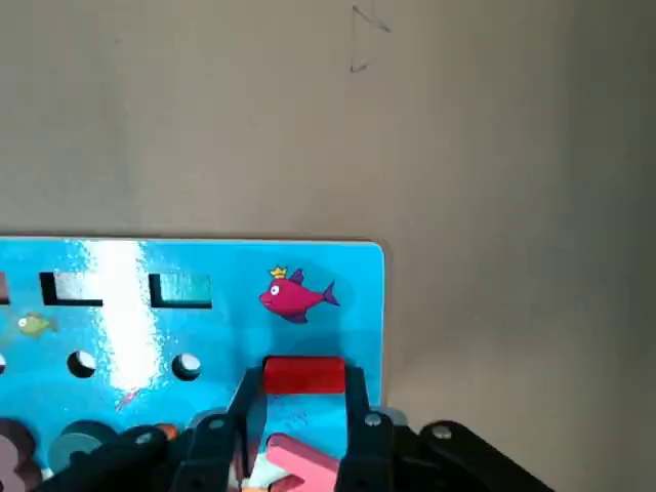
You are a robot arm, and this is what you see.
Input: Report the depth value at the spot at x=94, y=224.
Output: It's roughly 16.1 centimetres from the lens.
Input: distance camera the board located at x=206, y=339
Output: About 16.6 centimetres.
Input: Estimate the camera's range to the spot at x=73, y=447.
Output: Roughly 17.0 centimetres.
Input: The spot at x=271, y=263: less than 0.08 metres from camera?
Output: no
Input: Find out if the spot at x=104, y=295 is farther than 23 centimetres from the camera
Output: no
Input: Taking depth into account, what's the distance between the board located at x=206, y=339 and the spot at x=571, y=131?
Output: About 16.5 centimetres.
